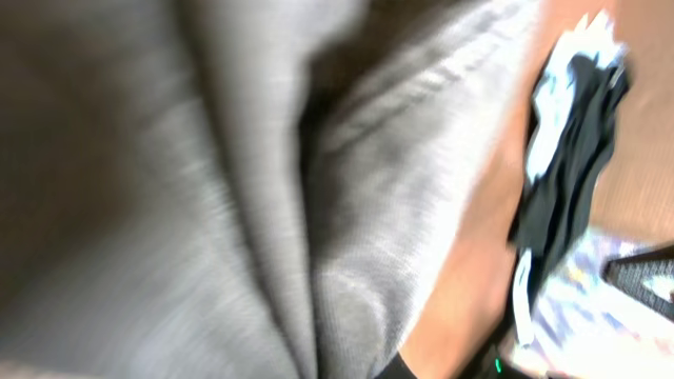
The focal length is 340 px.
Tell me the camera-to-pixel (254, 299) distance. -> Approx. 15.2 centimeters
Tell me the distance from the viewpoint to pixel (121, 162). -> Approx. 14.7 centimeters
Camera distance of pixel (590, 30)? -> Approx. 56.4 centimeters
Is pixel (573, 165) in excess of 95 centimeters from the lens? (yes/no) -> No
